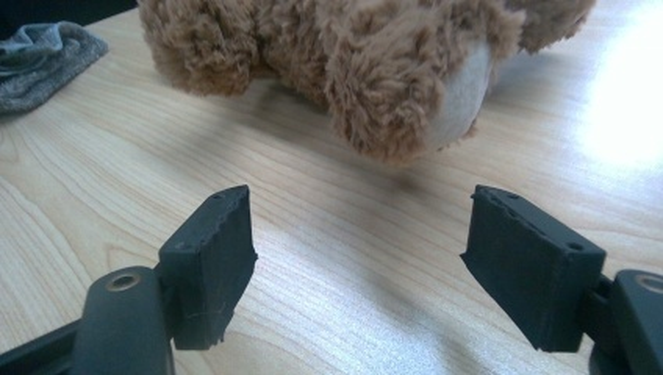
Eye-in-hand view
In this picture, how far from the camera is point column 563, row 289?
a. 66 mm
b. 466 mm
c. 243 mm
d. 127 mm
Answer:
a. 66 mm
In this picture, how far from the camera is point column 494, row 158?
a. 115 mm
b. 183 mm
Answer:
b. 183 mm
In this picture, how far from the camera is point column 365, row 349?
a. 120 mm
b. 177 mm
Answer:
a. 120 mm
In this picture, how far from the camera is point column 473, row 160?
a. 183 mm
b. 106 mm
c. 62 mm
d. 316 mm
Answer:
a. 183 mm
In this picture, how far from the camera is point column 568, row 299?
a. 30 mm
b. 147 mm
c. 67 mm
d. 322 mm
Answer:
c. 67 mm
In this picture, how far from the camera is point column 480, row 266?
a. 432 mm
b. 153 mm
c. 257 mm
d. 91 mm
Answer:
d. 91 mm
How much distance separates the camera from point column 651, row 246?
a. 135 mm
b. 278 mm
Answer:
a. 135 mm
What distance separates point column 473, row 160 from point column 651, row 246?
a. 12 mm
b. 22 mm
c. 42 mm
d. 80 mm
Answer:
d. 80 mm
